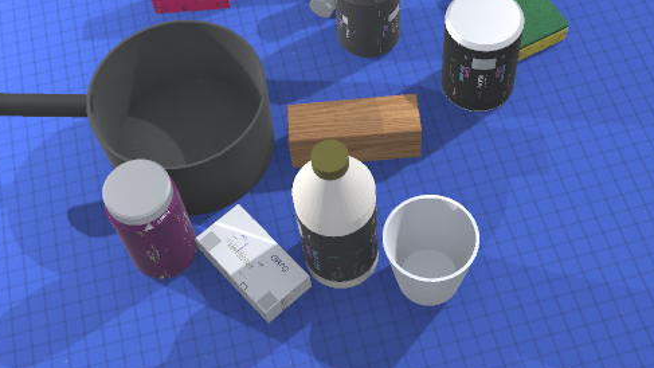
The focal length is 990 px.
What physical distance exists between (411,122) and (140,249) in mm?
280

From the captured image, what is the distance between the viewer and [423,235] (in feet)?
2.98

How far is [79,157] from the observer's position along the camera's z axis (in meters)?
1.01

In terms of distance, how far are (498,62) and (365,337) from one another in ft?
0.94

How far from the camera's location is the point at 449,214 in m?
0.88

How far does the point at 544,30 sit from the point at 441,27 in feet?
0.36

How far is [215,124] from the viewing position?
1011 millimetres

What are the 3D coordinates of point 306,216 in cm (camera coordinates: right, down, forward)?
(-1.7, 2.7, 81.2)

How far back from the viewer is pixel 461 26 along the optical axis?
920mm

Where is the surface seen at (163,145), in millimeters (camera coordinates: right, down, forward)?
(-166, -39, 1003)

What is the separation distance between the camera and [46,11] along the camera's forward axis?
1105mm

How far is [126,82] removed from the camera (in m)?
0.99

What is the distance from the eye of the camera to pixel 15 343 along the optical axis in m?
0.91

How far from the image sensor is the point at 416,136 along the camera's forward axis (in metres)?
0.95

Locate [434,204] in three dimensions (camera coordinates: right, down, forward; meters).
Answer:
(0.095, 0.018, 0.872)
